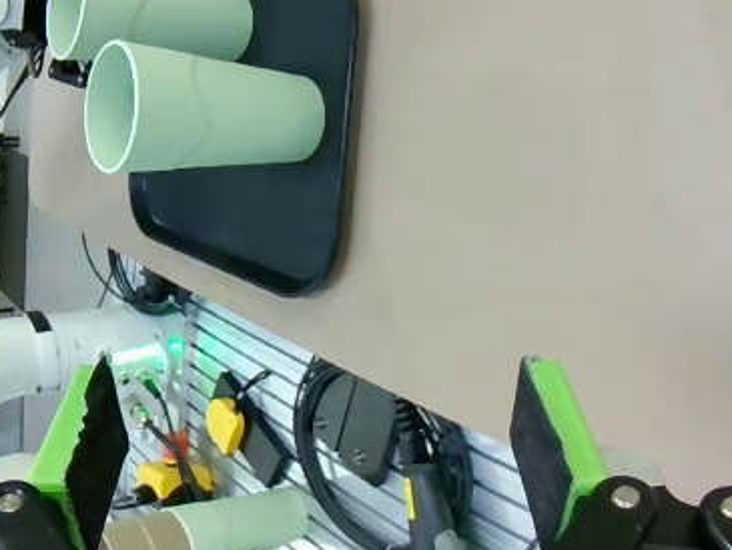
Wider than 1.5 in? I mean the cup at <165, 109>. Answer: yes
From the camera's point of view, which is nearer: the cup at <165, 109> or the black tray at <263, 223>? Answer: The cup is closer to the camera.
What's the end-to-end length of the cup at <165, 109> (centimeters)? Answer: It's 17.3 cm long.
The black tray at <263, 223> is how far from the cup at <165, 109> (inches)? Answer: About 7.2 in apart.
